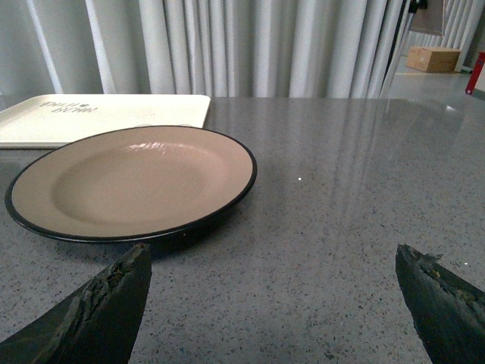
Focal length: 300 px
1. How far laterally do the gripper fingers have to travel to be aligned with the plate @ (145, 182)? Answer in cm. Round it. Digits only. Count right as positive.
-11
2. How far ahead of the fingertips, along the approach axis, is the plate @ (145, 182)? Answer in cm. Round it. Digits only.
21
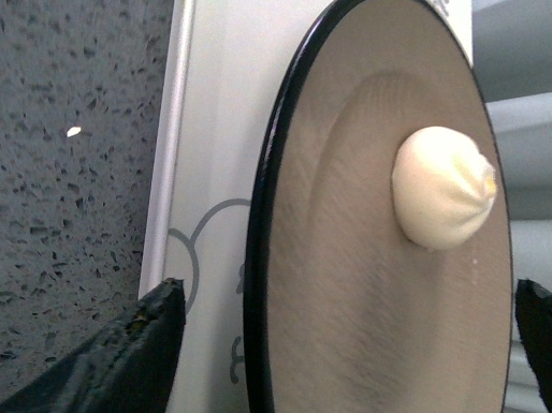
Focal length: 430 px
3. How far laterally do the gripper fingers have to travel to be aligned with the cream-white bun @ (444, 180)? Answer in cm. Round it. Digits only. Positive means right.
5
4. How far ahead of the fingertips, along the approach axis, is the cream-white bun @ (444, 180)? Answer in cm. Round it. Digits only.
9
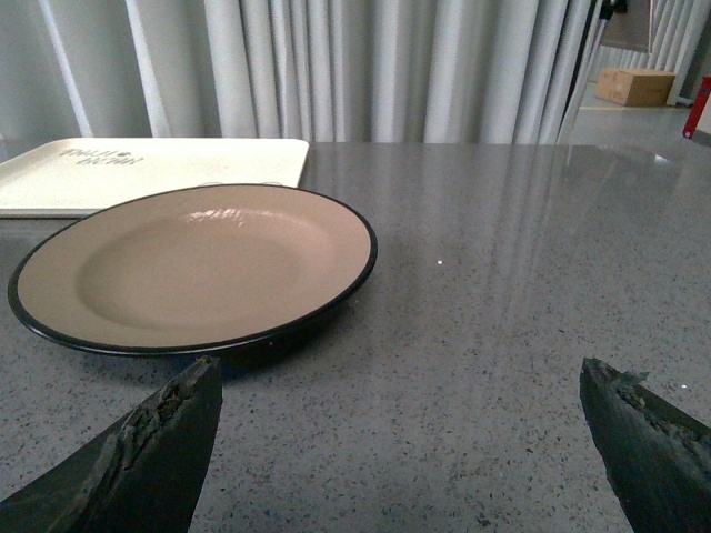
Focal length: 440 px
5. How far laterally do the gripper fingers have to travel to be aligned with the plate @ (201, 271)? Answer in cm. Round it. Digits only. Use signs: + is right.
-12
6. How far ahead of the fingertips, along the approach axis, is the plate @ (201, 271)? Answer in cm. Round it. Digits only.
20
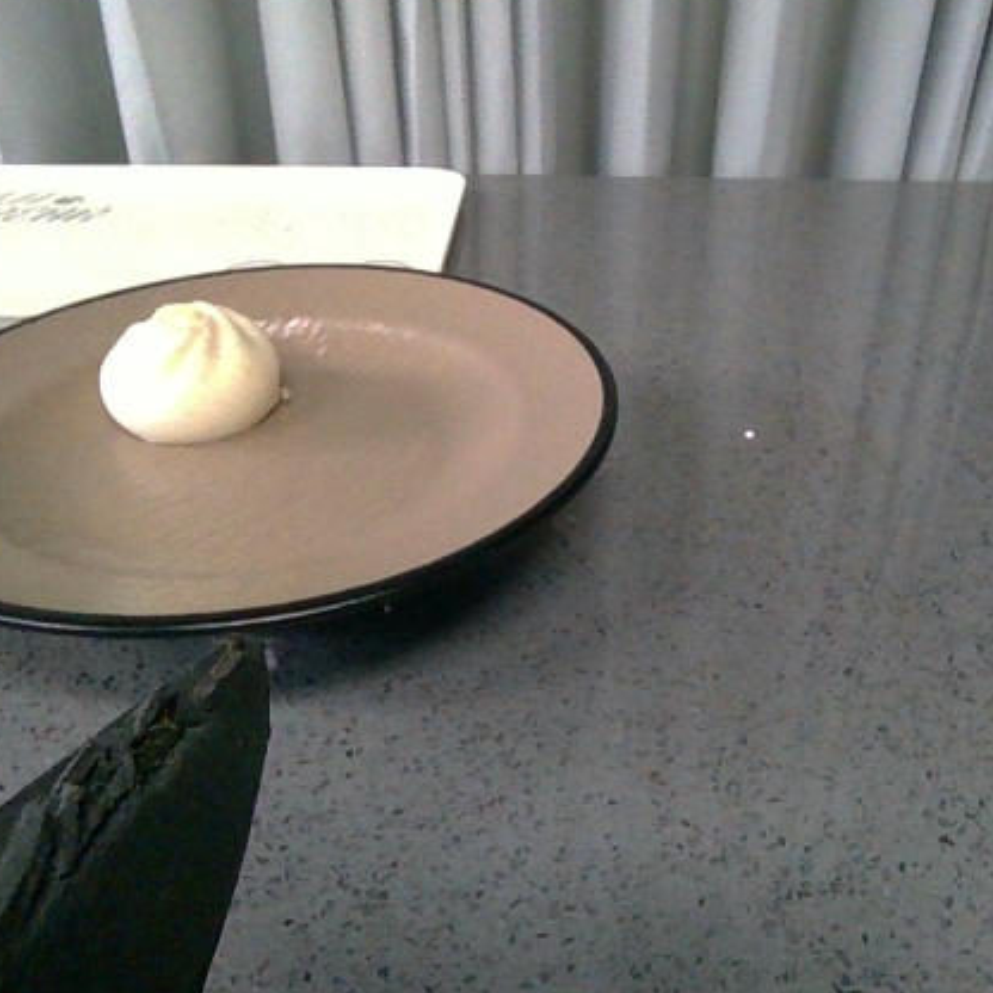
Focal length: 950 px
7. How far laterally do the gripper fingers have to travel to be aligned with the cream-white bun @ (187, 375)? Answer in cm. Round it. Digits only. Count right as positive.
-13
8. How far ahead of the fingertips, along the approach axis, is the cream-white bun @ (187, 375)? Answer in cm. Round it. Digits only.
20
